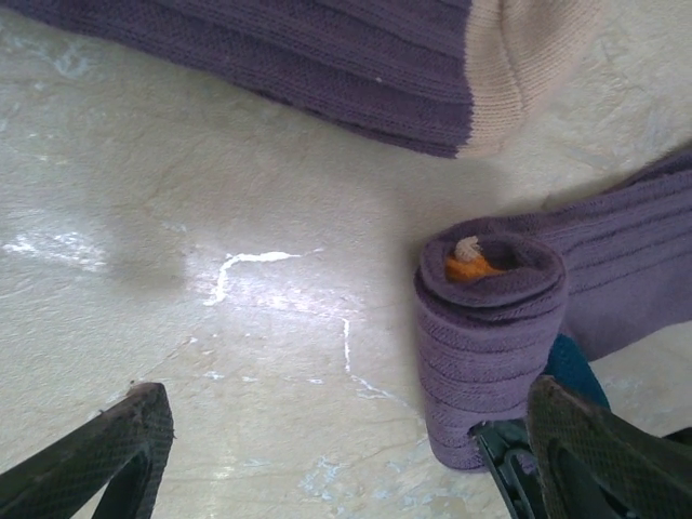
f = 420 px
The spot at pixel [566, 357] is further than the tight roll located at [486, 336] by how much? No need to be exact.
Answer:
Approximately 3cm.
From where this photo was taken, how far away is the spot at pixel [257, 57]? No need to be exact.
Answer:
I'd say 10cm.
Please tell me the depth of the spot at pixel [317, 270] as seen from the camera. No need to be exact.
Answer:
Looks like 14cm.
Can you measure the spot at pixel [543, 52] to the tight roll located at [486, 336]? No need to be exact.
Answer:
That's roughly 8cm.
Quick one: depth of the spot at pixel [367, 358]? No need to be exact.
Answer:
Close to 16cm.
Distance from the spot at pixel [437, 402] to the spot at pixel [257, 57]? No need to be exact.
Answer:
That's roughly 12cm.
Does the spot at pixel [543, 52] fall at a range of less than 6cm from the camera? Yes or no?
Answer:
no
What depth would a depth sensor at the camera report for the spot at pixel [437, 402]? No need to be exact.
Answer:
The camera is 14cm from the spot at pixel [437, 402].
